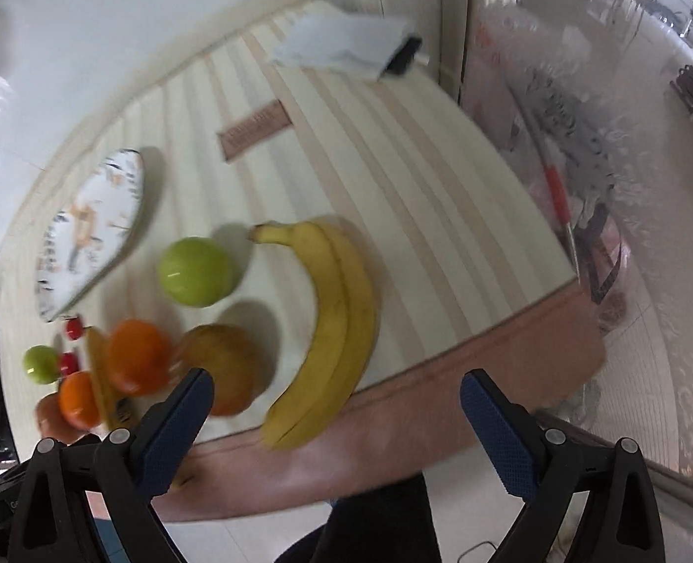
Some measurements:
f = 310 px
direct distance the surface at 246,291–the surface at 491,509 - 101 cm.
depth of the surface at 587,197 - 32 cm.
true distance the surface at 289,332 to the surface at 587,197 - 43 cm.
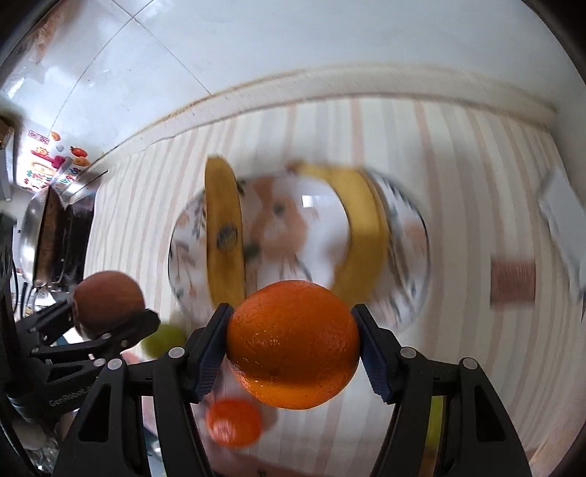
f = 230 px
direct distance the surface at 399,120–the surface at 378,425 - 34 cm.
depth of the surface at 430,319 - 17 cm.
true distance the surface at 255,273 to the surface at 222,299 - 5 cm.
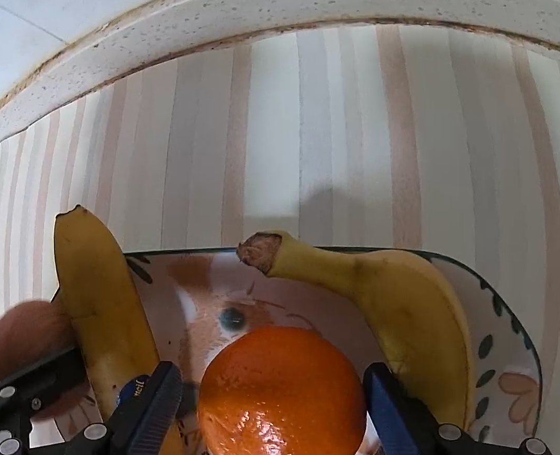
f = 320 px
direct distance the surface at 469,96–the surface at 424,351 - 13 cm.
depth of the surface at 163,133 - 18 cm.
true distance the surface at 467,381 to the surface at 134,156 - 21 cm.
